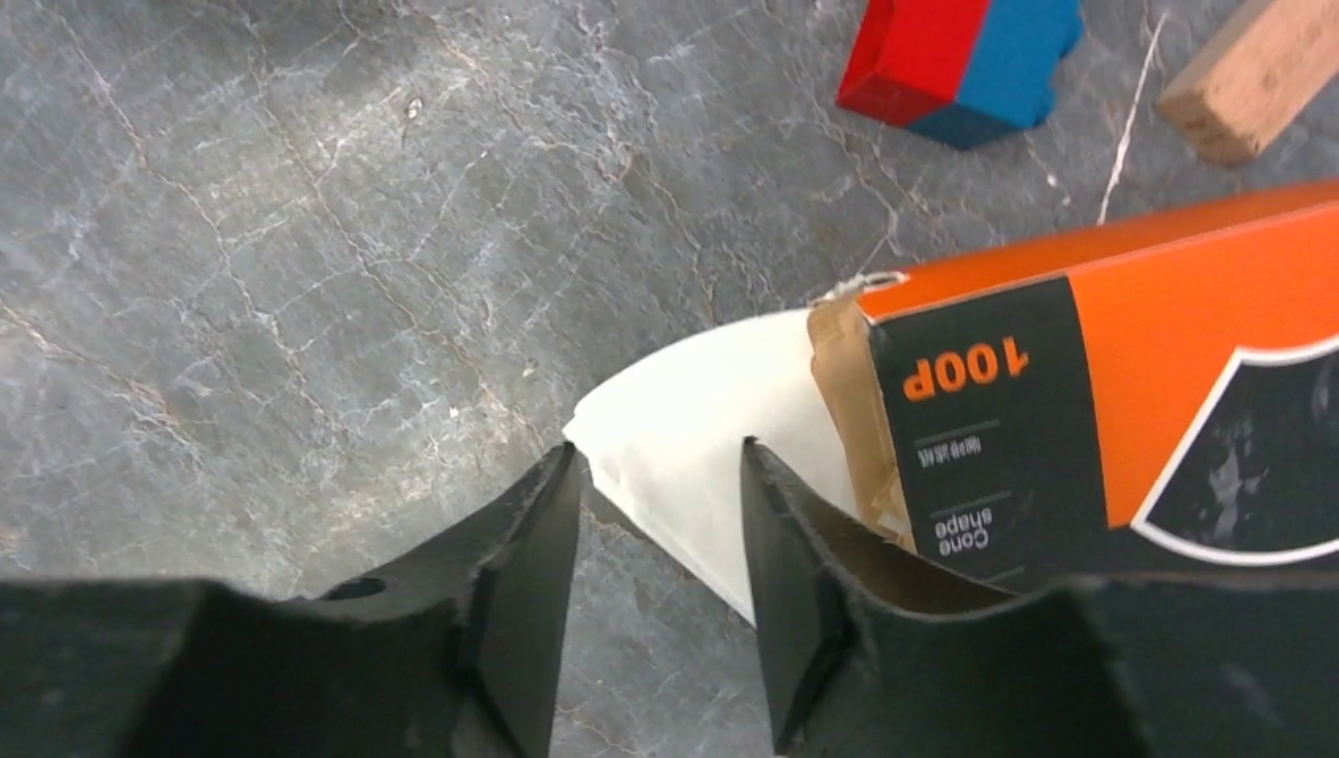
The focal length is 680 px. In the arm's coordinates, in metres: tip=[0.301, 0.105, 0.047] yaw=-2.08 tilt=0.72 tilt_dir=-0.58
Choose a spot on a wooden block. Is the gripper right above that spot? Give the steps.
Wooden block: at (1267, 62)
Spot straight below the gripper: (655, 436)
Gap right in the picture ≈ 0.151 m
Gap up in the picture ≈ 0.091 m
Picture right, in the arm's axes = (cos(yaw), sin(yaw)) = (cos(-2.08), sin(-2.08)) = (-0.487, -0.873)
Picture up, in the arm's axes = (-sin(yaw), cos(yaw)) = (0.873, -0.487)
Move = gap right × picture right + gap up × picture up = 0.151 × (-0.487, -0.873) + 0.091 × (0.873, -0.487) = (0.006, -0.176) m
New position = tip + move = (0.301, 0.105) + (0.006, -0.176) = (0.307, -0.071) m
Length of the move = √(0.006² + (-0.176)²) = 0.176 m
Lined up (within 0.02 m)? 0.176 ≥ 0.02, so no
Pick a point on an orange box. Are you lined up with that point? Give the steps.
Orange box: at (1080, 387)
Spot straight below the gripper: (655, 436)
Gap right in the picture ≈ 0.084 m
Gap up in the picture ≈ 0.017 m
Picture right, in the arm's axes = (cos(yaw), sin(yaw)) = (cos(-2.08), sin(-2.08)) = (-0.487, -0.873)
Picture up, in the arm's axes = (-sin(yaw), cos(yaw)) = (0.873, -0.487)
Move = gap right × picture right + gap up × picture up = 0.084 × (-0.487, -0.873) + 0.017 × (0.873, -0.487) = (-0.026, -0.082) m
New position = tip + move = (0.301, 0.105) + (-0.026, -0.082) = (0.275, 0.023) m
Length of the move = √((-0.026)² + (-0.082)²) = 0.086 m
Lined up (within 0.02 m)? 0.086 ≥ 0.02, so no
